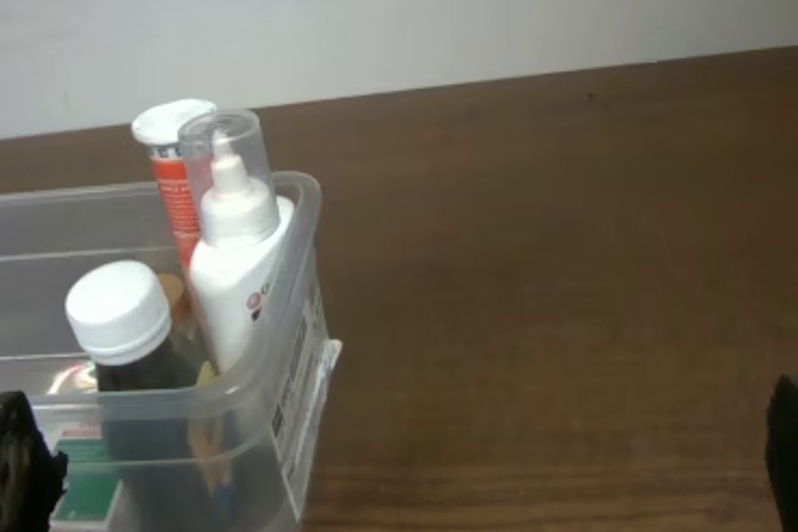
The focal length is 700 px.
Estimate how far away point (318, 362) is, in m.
0.308
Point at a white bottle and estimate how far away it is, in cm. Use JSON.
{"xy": [243, 215], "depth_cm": 25.4}
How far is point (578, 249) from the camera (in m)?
0.392
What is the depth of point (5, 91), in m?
0.654
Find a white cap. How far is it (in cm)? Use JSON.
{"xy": [113, 306], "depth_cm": 21.9}
